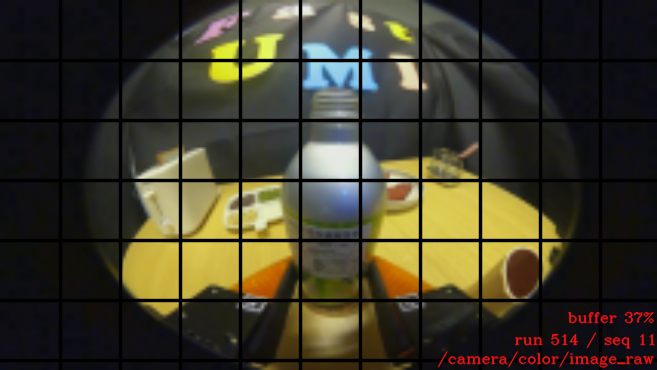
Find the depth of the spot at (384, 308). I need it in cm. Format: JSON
{"answer_cm": 6.6}

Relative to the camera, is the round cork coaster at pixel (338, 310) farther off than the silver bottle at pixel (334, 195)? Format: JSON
{"answer": true}

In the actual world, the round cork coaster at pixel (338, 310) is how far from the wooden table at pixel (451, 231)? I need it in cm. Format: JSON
{"answer_cm": 24.1}

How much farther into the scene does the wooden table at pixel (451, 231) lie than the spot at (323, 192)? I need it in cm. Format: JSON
{"answer_cm": 16.7}

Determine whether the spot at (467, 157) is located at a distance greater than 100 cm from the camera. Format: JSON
{"answer": false}

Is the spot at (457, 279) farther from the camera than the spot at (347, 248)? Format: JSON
{"answer": true}

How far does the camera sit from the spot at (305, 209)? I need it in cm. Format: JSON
{"answer_cm": 7.6}

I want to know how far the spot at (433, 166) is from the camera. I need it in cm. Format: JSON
{"answer_cm": 48.1}

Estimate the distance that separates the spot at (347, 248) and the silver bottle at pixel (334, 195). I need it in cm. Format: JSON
{"answer_cm": 3.5}

